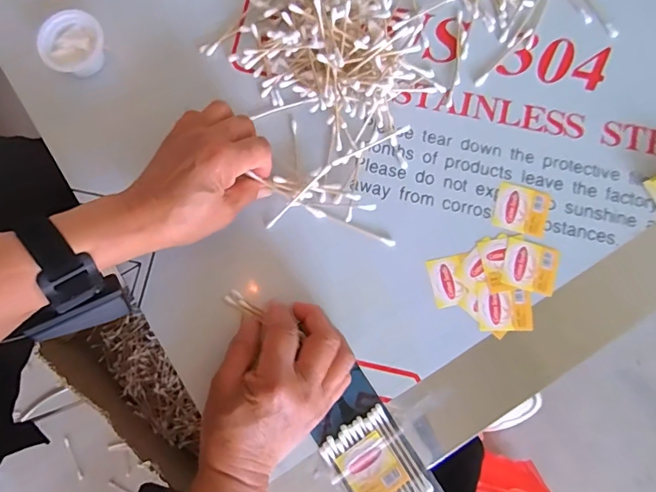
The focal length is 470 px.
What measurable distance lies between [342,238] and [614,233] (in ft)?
0.742

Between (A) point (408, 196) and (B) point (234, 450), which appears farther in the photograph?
(A) point (408, 196)

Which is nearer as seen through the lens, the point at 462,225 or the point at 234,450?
the point at 234,450

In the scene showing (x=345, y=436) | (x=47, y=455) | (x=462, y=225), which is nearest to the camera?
(x=345, y=436)

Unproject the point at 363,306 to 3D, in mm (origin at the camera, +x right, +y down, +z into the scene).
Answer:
(28, 50, 384)

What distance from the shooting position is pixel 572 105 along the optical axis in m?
0.422

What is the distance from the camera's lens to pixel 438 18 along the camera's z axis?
431 millimetres

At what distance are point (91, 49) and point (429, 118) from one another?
0.969 feet

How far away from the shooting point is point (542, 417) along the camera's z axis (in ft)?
2.625

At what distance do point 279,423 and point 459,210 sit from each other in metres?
0.225

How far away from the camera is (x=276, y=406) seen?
306mm

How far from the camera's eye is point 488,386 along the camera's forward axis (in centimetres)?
37.7

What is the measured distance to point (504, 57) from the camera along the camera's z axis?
42.6 centimetres

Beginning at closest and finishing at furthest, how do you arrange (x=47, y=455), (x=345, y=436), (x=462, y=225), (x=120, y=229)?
(x=120, y=229) < (x=345, y=436) < (x=462, y=225) < (x=47, y=455)

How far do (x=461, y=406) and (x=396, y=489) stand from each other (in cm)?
8.0

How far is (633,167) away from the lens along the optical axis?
417mm

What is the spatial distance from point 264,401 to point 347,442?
0.094 metres

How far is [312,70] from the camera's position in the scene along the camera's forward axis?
15.52 inches

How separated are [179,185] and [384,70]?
0.194m

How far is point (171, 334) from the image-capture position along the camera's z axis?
0.366 metres

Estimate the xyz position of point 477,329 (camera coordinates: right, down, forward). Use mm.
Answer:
(119, 67, 385)

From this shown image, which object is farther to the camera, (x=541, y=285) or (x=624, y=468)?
(x=624, y=468)

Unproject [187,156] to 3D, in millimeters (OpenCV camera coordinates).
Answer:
(-100, -63, 324)
